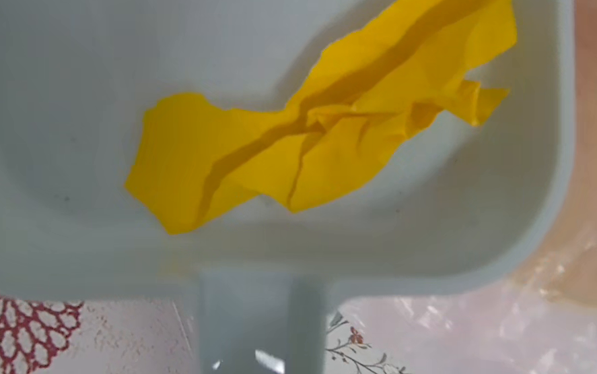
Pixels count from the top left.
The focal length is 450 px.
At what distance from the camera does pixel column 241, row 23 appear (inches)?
Approximately 4.2 inches.
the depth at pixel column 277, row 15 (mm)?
Approximately 107 millimeters.
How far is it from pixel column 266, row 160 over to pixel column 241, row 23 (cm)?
Approximately 3.1 centimeters.
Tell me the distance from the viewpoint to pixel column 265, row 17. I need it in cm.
Approximately 10.6 centimeters.
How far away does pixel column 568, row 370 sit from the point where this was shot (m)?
Approximately 0.108 meters.
